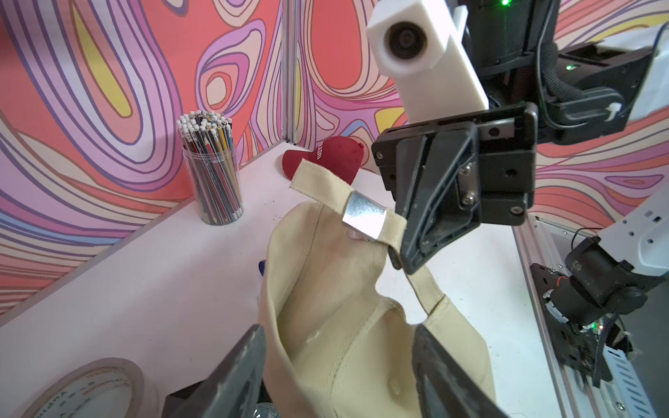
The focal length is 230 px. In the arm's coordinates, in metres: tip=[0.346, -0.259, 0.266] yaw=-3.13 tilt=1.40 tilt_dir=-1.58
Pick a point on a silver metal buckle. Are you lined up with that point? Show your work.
Silver metal buckle: pixel (363, 218)
Going straight down, the gripper lands: below the picture
Error right in the picture ~ 0.012 m
Error up in the picture ~ 0.047 m
Picture right, in the arm's axes = (cos(yaw), sin(yaw)) = (cos(-3.13), sin(-3.13)) = (-1.000, -0.012)
Picture up, in the arm's axes = (-sin(yaw), cos(yaw)) = (0.012, -1.000)
Move = error right * picture right + error up * picture up = 0.012 * (-1.000, -0.012) + 0.047 * (0.012, -1.000) = (-0.011, -0.047) m
Target = tip + move = (0.346, -0.259) + (-0.011, -0.047) = (0.335, -0.306) m
Length of the move = sqrt((-0.011)**2 + (-0.047)**2) = 0.048 m
Lined up (within 0.02 m)? 0.048 >= 0.02, so no
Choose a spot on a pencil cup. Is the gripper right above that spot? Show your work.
Pencil cup: pixel (212, 169)
Going straight down, the gripper lands: below the picture
Error right in the picture ~ -0.197 m
Error up in the picture ~ 0.310 m
Picture right, in the arm's axes = (cos(yaw), sin(yaw)) = (cos(-3.13), sin(-3.13)) = (-1.000, -0.012)
Picture up, in the arm's axes = (-sin(yaw), cos(yaw)) = (0.012, -1.000)
Move = error right * picture right + error up * picture up = -0.197 * (-1.000, -0.012) + 0.310 * (0.012, -1.000) = (0.201, -0.308) m
Target = tip + move = (0.346, -0.259) + (0.201, -0.308) = (0.547, -0.567) m
Length of the move = sqrt(0.201**2 + (-0.308)**2) = 0.368 m
Lined up (within 0.02 m)? 0.368 >= 0.02, so no
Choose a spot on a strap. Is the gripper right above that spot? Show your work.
Strap: pixel (317, 183)
Going straight down, the gripper lands: below the picture
Error right in the picture ~ -0.013 m
Error up in the picture ~ 0.054 m
Picture right, in the arm's axes = (cos(yaw), sin(yaw)) = (cos(-3.13), sin(-3.13)) = (-1.000, -0.012)
Picture up, in the arm's axes = (-sin(yaw), cos(yaw)) = (0.012, -1.000)
Move = error right * picture right + error up * picture up = -0.013 * (-1.000, -0.012) + 0.054 * (0.012, -1.000) = (0.014, -0.054) m
Target = tip + move = (0.346, -0.259) + (0.014, -0.054) = (0.360, -0.313) m
Length of the move = sqrt(0.014**2 + (-0.054)**2) = 0.056 m
Lined up (within 0.02 m)? 0.056 >= 0.02, so no
